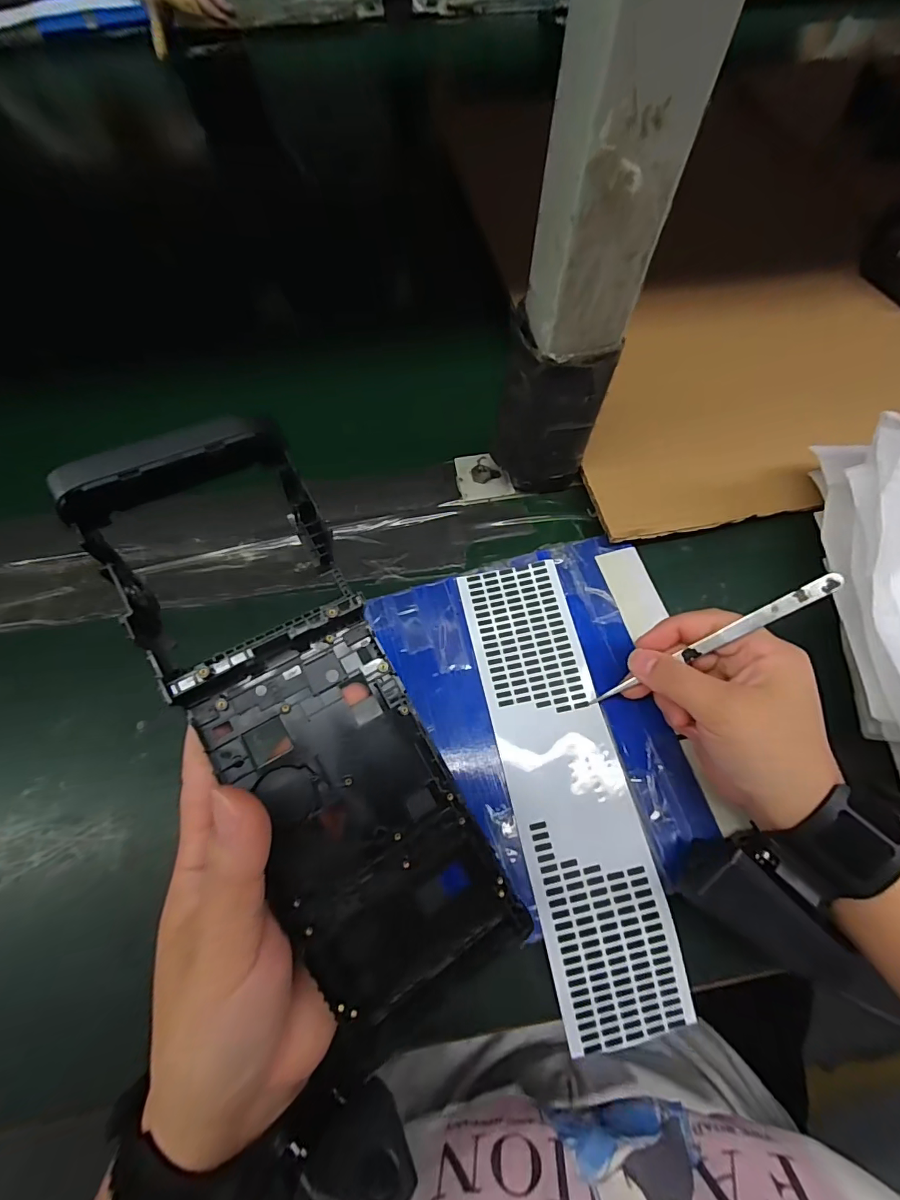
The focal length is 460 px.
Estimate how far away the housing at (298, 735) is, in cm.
17.6
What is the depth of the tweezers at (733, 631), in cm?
24.5
